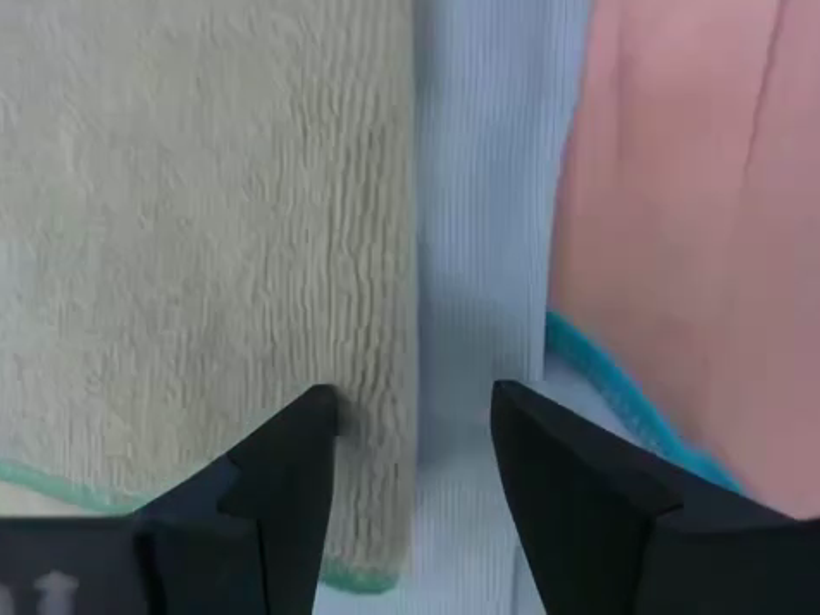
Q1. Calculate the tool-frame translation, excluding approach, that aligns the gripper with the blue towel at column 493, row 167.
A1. 0.017m right, 0.044m up

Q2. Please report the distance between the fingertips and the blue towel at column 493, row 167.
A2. approx. 0.051m

